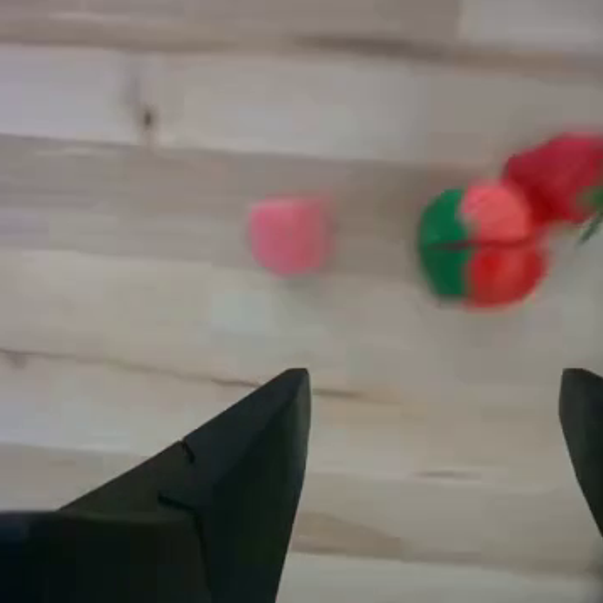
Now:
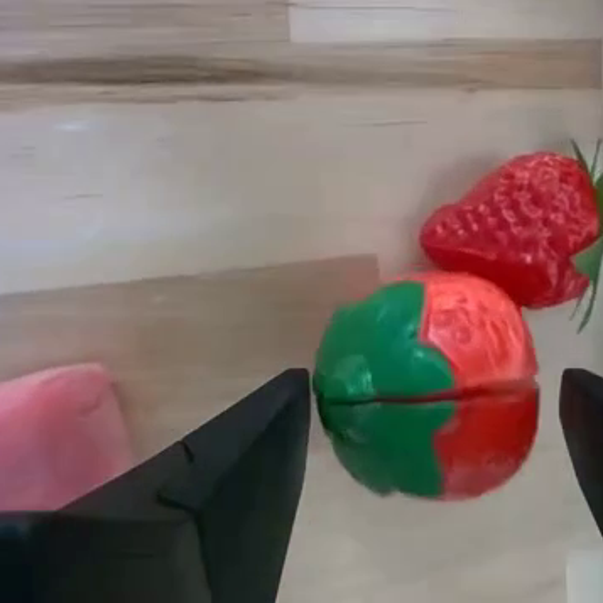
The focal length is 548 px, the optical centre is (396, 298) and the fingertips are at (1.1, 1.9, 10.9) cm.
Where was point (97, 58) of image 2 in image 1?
[357, 38]
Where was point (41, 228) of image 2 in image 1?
[311, 125]
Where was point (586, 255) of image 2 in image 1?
[593, 193]
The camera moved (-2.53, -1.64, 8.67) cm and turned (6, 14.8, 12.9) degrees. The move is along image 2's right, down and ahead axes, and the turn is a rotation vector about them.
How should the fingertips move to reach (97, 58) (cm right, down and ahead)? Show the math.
Match in image 1: (357, 38)
Lens distortion: small
Without the rotation = (357, 38) rotated by (-6, -14.8, -12.9) degrees = (161, 122)
Disparity in x = 161 − 97 = 64 px
Pixels from centre = 161 − 396 = -235 px
Depth = (focal length × move right − pixels from centre × move ahead) / disparity = (548 × (-2.53) − (-235) × 8.67) / 64 = (-1386.44 − (-2037.45)) / 64 = 651.01 / 64 = 10.2 cm
Right of the camera = (x − centre x) × depth / focal length = (97 − 396) × 10.2 / 548 = -5.6 cm
Down from the camera = (y − centre y) × depth / focal length = (58 − 298) × 10.2 / 548 = -4.5 cm
Offset = (right, down, depth) − fingertips = (-5.6, -4.5, 10.2) − (1.1, 1.9, 10.9) = (-6.7, -6.4, -0.7) cm
Between the fingers? no
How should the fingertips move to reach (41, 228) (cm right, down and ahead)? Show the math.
Match in image 1: (311, 125)
Lens distortion: small
Without the rotation = (311, 125) rotated by (-6, -14.8, -12.9) degrees = (128, 215)
Disparity in x = 128 − 41 = 87 px
Pixels from centre = 128 − 396 = -268 px
Depth = (focal length × move right − pixels from centre × move ahead) / disparity = (548 × (-2.53) − (-268) × 8.67) / 87 = (-1386.44 − (-2323.56)) / 87 = 937.12 / 87 = 10.8 cm
Right of the camera = (x − centre x) × depth / focal length = (41 − 396) × 10.8 / 548 = -7.0 cm
Down from the camera = (y − centre y) × depth / focal length = (228 − 298) × 10.8 / 548 = -1.4 cm
Offset = (right, down, depth) − fingertips = (-7.0, -1.4, 10.8) − (1.1, 1.9, 10.9) = (-8.1, -3.3, -0.1) cm
Between the fingers? no
